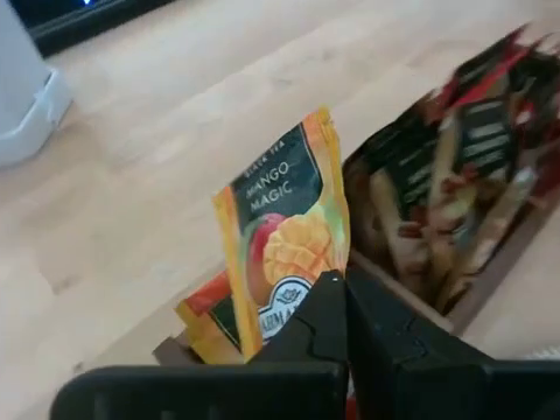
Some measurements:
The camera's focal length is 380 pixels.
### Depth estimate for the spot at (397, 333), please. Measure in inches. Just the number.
2.6

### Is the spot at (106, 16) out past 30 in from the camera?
Nope.

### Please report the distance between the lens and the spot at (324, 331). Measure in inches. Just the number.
2.7

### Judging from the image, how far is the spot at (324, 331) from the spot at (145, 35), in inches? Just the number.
15.8

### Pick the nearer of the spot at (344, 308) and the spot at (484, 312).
spot at (344, 308)

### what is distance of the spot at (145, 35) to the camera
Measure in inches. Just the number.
15.2

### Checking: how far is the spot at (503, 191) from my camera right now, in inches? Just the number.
6.3

